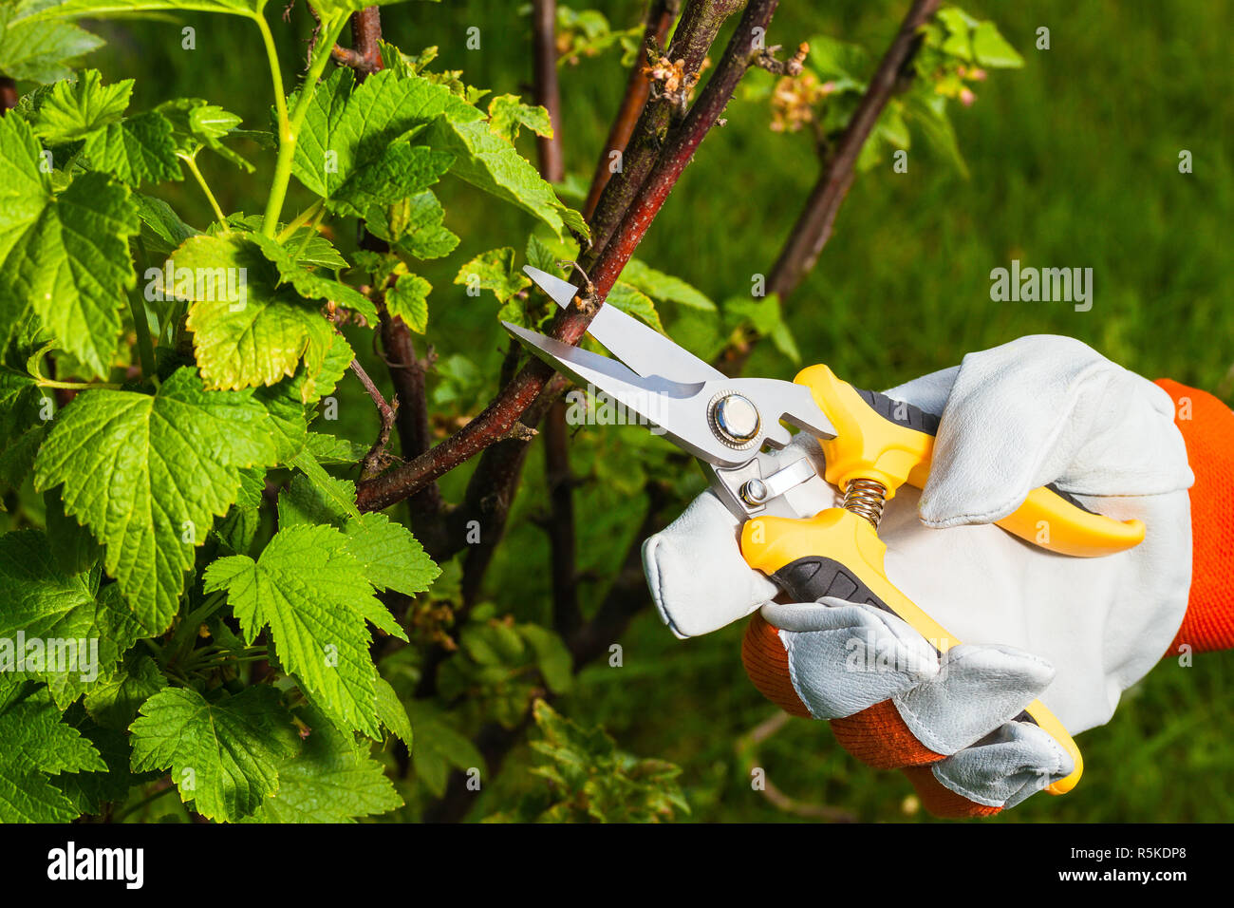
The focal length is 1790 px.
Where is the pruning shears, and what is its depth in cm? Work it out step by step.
Position in the image: (774, 488)
Opposite edges: (507, 325), (1080, 760)
Apparent size = √((1080 - 507)² + (760 - 325)²) = 719 px
Real size ≈ 19.5 cm
Distance = focal length × real size / apparent size = 1790 × 19.5 / 719 = 48.5 cm
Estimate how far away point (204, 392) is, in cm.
42.1
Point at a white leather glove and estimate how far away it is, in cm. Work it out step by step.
Position in the image: (980, 568)
Opposite edges: (680, 635), (1187, 464)
Apparent size = √((1187 - 680)² + (635 - 464)²) = 535 px
Real size ≈ 14.6 cm
Distance = focal length × real size / apparent size = 1790 × 14.6 / 535 = 48.8 cm
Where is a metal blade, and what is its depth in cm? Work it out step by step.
Position in the image: (687, 401)
Opposite edges: (502, 324), (833, 435)
Apparent size = √((833 - 502)² + (435 - 324)²) = 349 px
Real size ≈ 9.3 cm
Distance = focal length × real size / apparent size = 1790 × 9.3 / 349 = 47.7 cm
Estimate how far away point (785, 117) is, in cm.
68.3
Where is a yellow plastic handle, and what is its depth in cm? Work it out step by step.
Position in the image: (914, 459)
Opposite edges: (794, 379), (1130, 547)
Apparent size = √((1130 - 794)² + (547 - 379)²) = 376 px
Real size ≈ 10.3 cm
Distance = focal length × real size / apparent size = 1790 × 10.3 / 376 = 49.0 cm
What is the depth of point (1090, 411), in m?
0.486
